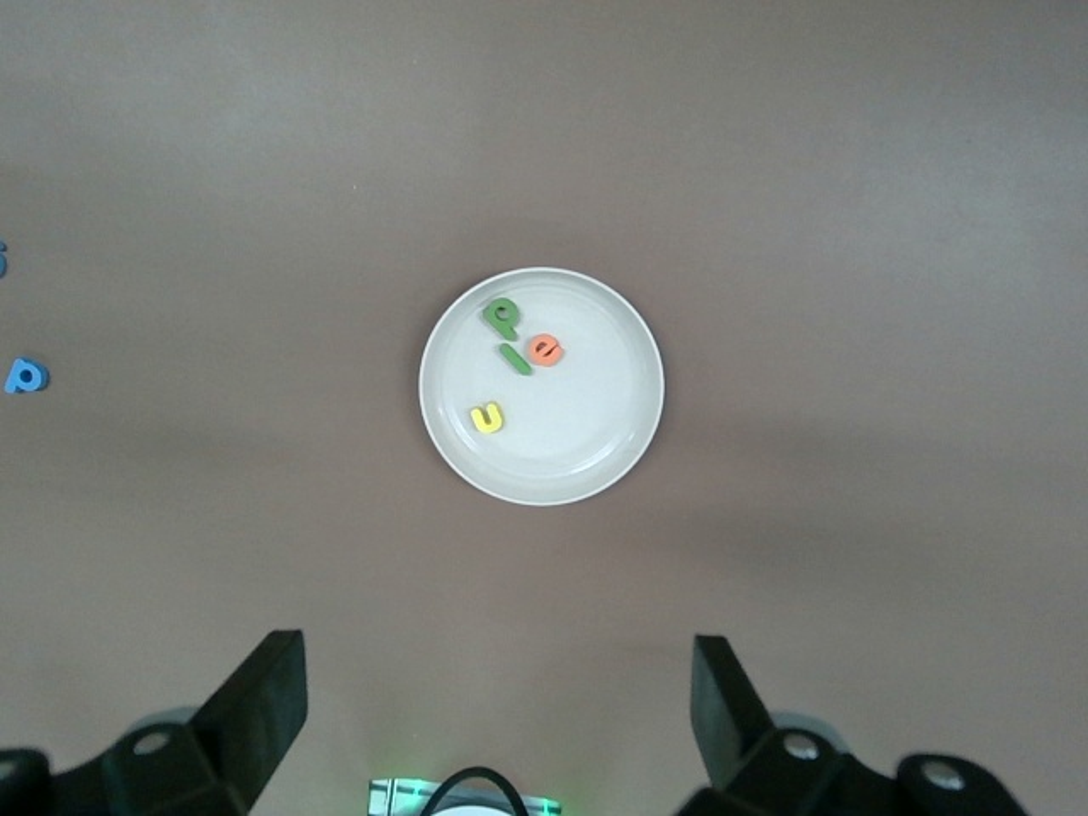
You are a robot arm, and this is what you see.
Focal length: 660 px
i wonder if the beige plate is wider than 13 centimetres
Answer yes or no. Yes.
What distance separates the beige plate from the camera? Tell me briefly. Depth: 56.8 centimetres.
